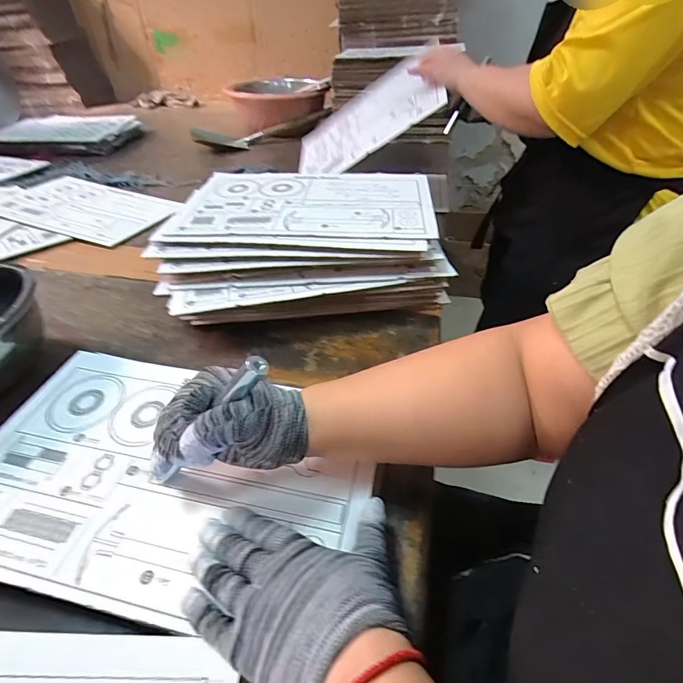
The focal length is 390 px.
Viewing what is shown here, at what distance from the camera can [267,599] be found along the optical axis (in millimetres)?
249

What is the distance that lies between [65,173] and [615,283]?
127.1 cm

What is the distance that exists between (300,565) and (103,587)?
5.96 inches

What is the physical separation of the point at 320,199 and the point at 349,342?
0.786 ft

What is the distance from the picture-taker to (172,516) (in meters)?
0.324

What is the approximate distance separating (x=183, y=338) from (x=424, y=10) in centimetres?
134.9

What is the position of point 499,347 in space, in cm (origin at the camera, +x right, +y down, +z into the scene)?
(12.2, 0.5, 30.4)

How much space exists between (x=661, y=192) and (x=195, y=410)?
2.504 feet

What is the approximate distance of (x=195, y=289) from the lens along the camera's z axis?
1.678 ft

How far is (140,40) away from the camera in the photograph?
1.775 meters

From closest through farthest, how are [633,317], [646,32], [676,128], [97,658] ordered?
[633,317] < [97,658] < [646,32] < [676,128]

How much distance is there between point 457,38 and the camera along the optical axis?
1303 millimetres

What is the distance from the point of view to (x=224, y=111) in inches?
70.45

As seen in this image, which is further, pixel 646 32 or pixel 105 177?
pixel 105 177

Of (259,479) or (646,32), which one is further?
(646,32)

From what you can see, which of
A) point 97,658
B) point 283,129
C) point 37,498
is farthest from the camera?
point 283,129

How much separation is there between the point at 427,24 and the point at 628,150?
985mm

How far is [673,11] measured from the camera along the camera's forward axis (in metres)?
0.471

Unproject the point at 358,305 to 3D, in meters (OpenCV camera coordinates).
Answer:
(0.025, -0.052, 0.564)

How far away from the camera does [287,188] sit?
2.102 ft

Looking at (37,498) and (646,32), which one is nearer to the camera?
(37,498)

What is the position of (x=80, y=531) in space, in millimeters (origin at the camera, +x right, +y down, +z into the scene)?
(-211, 154, 316)

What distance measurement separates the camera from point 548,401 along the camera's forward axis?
278 millimetres
